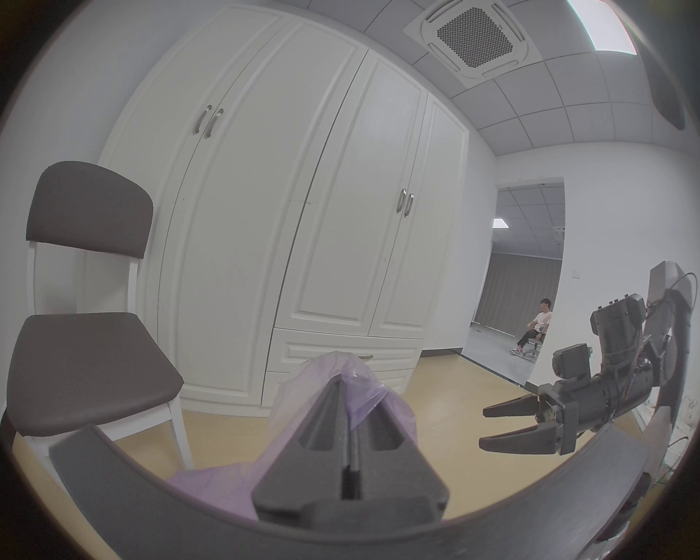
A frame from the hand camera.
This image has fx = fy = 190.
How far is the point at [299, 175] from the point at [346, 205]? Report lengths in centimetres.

Approx. 19.5 centimetres

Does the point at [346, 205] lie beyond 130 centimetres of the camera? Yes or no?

No

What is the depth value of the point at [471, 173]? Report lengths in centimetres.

Approx. 179.1 centimetres

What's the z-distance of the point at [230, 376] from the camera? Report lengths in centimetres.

Approx. 57.6 centimetres

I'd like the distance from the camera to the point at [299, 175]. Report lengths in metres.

Approx. 0.567 metres

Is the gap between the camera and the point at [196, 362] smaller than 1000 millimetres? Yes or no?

Yes

